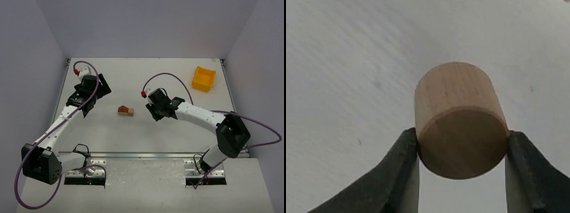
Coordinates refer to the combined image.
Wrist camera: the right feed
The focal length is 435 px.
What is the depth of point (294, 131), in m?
0.236
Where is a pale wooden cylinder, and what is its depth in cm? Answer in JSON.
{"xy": [462, 119], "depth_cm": 12.9}
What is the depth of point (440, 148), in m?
0.132
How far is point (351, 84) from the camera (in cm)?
23.1
